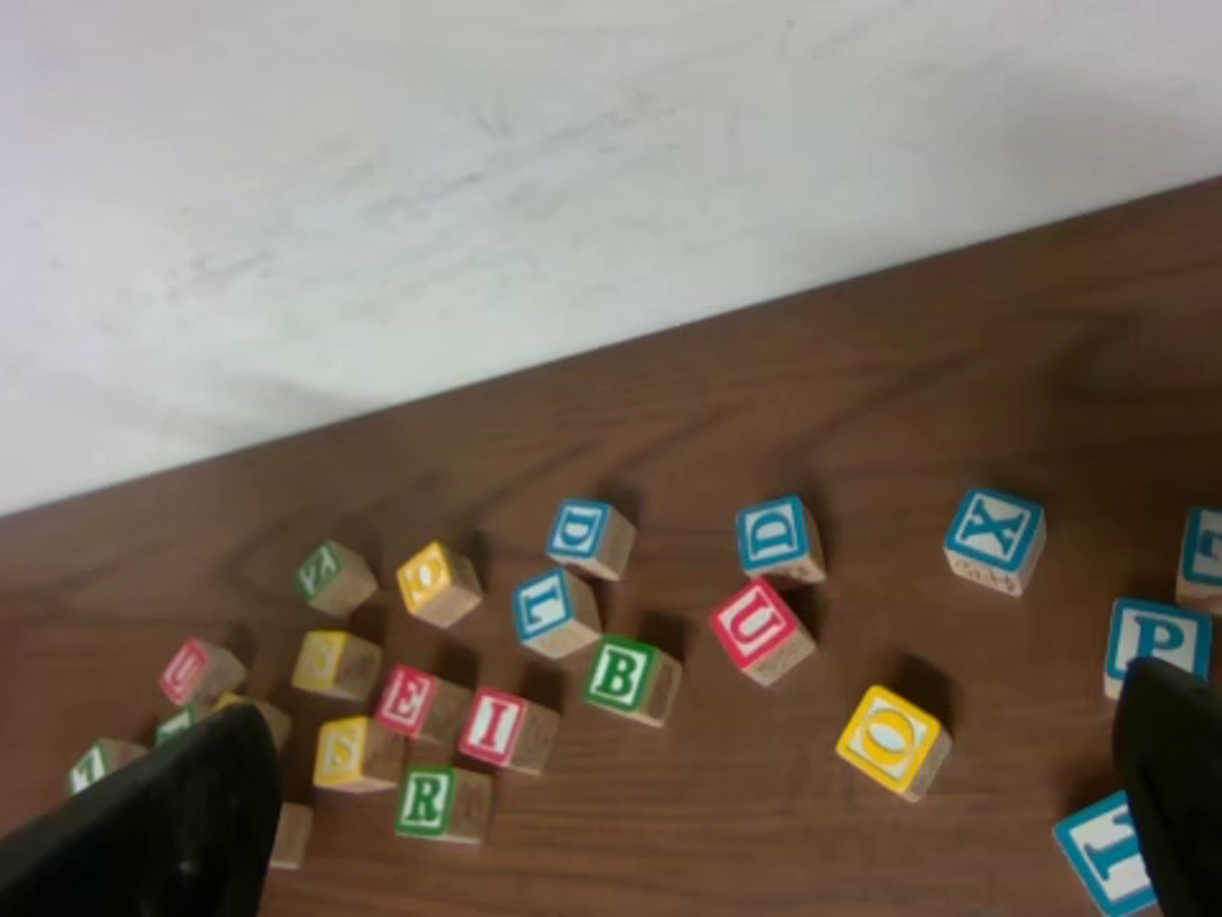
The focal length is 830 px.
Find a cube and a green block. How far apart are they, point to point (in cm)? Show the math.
Cube: at (999, 523), depth ≈ 32.4 cm
Green block: at (625, 661), depth ≈ 36.7 cm
Offset across the image ≈ 16.3 cm
Depth offset = 36.7 - 32.4 = 4.3 cm
Straight-line distance = √(offset across the image² + depth offset²) = √(16.3² + 4.3²) = 16.9 cm
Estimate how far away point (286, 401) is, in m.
0.564
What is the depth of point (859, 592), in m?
0.368
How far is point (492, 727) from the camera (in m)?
0.380
